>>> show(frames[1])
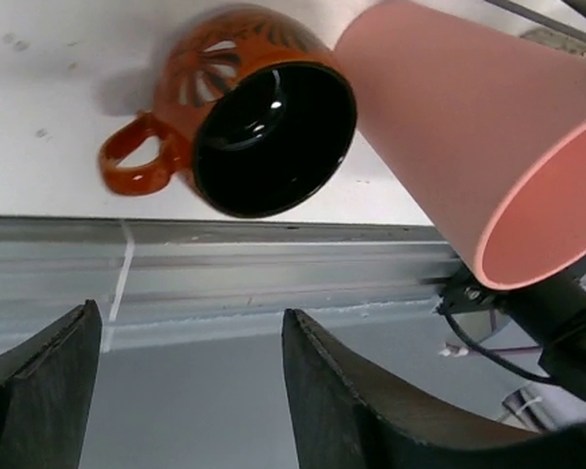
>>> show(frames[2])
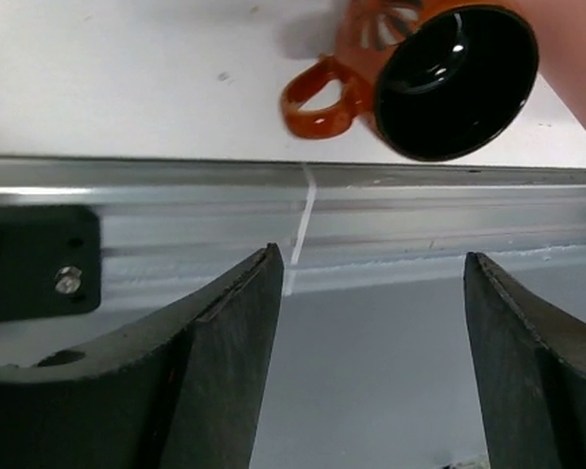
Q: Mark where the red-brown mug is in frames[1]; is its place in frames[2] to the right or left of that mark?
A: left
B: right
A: B
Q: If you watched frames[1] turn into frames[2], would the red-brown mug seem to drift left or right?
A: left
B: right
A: B
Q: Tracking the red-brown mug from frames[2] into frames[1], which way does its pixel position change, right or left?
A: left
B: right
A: A
